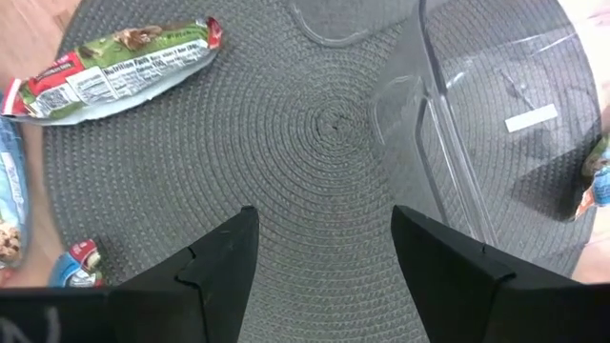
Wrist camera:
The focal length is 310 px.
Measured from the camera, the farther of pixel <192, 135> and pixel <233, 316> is pixel <192, 135>.
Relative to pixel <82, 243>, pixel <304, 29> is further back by three centimetres.
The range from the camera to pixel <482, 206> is twenty-one centimetres.
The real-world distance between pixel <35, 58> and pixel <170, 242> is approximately fifteen centimetres.
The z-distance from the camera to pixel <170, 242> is twenty centimetres.
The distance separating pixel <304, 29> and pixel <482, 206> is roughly seventeen centimetres.
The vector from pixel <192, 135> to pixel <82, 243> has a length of nine centimetres.
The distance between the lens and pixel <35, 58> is twenty centimetres.
